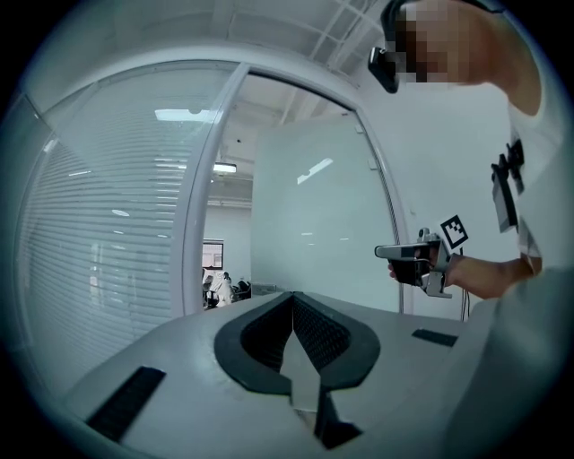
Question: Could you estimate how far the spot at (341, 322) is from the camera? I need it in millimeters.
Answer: It's about 63mm away.

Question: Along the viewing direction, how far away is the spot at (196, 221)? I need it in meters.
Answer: 0.316m, roughly.

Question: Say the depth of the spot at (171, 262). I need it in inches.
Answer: Approximately 11.0in.

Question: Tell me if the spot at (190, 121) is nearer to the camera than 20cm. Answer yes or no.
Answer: no

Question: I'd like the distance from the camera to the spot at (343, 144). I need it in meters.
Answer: Estimated at 0.765m.

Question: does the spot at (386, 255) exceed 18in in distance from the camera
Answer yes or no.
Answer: no

